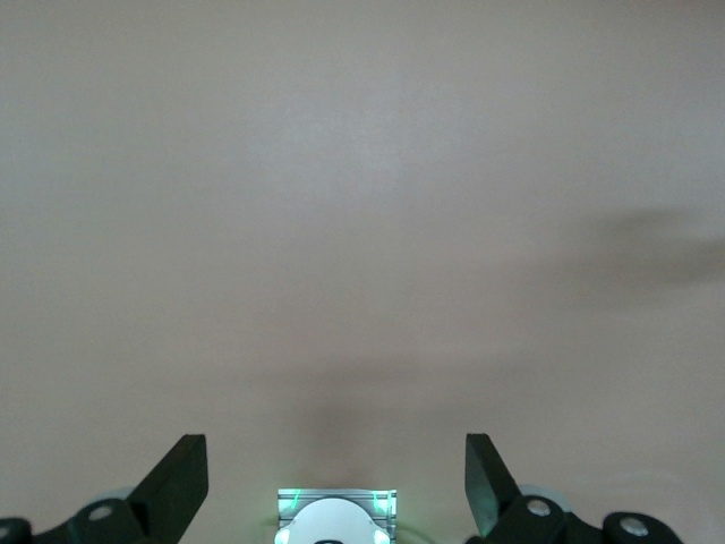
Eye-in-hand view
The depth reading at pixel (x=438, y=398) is 0.625 m.
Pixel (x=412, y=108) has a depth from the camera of 0.547 m.
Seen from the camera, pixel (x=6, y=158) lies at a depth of 0.565 m.
